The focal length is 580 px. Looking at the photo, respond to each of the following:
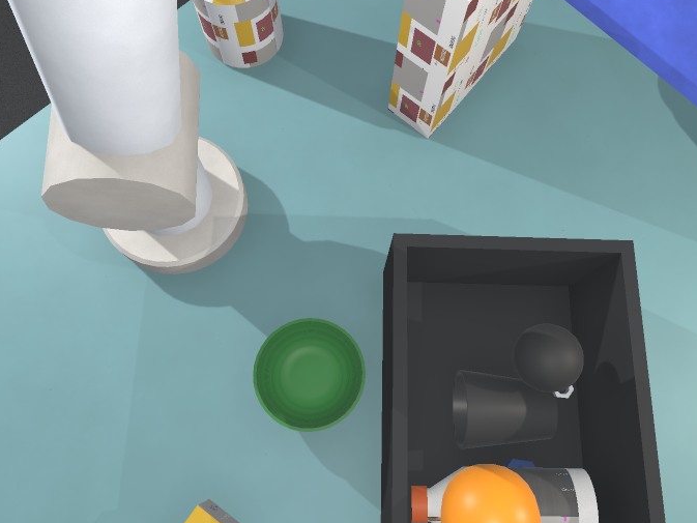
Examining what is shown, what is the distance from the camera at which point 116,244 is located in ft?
1.856

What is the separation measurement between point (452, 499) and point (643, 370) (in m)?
0.183

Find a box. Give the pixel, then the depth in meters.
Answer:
[458, 26], 0.463 meters

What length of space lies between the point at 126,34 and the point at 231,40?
1.110 feet

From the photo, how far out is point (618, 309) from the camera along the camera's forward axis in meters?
0.480

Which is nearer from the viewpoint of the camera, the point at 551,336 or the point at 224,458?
the point at 551,336

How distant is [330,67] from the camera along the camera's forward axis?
0.662 meters

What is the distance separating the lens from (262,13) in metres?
0.587

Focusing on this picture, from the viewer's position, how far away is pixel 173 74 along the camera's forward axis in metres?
0.362

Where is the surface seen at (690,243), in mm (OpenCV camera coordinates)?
(360, -18, 609)

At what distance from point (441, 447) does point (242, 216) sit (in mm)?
296

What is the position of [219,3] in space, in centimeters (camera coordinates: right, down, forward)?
(-12.3, -24.4, 55.7)

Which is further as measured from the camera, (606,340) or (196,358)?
(196,358)

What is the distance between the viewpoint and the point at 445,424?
55.2 cm

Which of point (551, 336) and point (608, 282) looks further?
point (608, 282)

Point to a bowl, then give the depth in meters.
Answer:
[309,375], 0.562 meters

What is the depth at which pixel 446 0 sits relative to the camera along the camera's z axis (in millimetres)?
449

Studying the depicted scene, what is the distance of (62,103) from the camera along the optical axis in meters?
0.355

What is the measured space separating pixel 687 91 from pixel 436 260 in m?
0.529
